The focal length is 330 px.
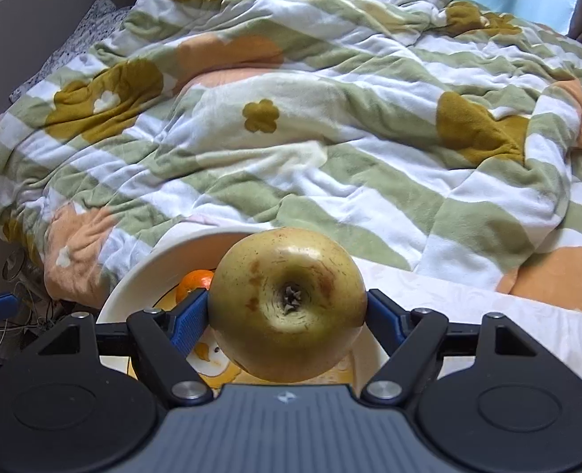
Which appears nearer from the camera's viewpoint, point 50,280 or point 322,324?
point 322,324

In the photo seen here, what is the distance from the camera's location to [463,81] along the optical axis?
557 mm

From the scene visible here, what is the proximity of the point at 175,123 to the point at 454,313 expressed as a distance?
577mm

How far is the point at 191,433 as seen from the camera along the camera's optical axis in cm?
4.7

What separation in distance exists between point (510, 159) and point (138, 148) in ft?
2.220

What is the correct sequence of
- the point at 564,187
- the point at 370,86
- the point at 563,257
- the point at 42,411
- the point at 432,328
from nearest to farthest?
the point at 42,411 → the point at 432,328 → the point at 563,257 → the point at 564,187 → the point at 370,86

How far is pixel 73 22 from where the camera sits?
0.788 metres

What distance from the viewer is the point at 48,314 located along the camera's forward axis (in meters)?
0.882

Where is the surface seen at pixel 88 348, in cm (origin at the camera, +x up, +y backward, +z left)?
(-2.9, -6.7, 4.9)

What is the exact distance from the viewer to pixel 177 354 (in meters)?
0.072

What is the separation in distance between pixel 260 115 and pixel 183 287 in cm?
40.7

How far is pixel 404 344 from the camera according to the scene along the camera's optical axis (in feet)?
0.253

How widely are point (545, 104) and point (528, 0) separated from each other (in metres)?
0.782

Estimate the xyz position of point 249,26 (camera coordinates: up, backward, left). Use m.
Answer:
(0.430, -0.582, 0.084)

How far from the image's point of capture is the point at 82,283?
50.9 centimetres

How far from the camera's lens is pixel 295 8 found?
57.0 centimetres

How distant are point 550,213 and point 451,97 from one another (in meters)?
0.247

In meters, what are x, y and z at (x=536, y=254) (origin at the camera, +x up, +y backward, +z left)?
(-0.031, -0.368, -0.341)

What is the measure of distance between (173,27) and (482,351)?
0.920 meters

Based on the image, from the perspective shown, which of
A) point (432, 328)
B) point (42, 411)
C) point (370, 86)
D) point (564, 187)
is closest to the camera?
point (42, 411)

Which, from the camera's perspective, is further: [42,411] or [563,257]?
[563,257]

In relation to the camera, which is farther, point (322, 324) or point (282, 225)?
point (282, 225)

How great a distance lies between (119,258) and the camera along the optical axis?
1.585 feet
